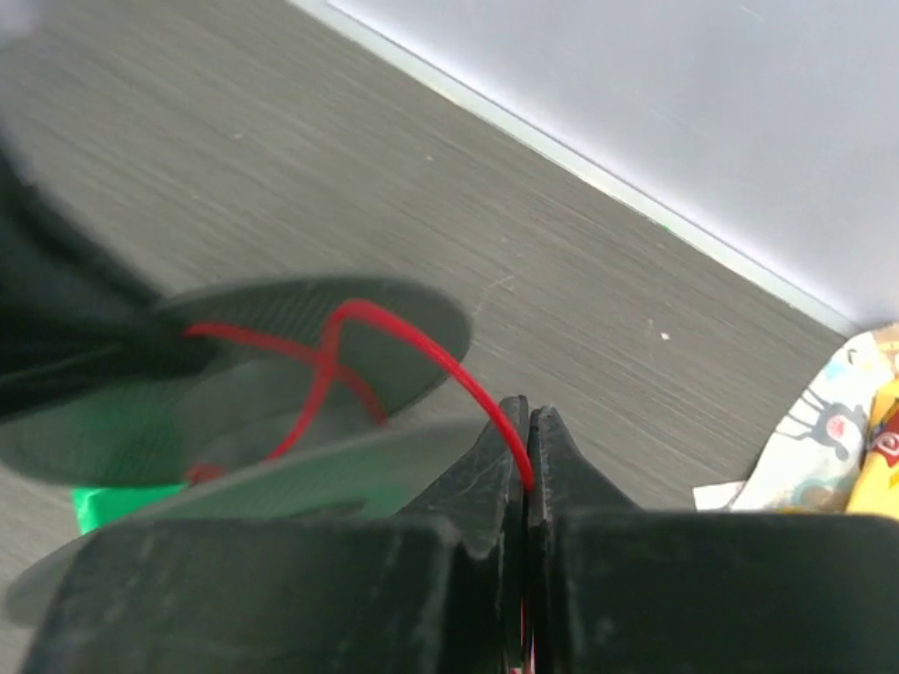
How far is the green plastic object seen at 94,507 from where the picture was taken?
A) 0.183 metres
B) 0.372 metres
B)
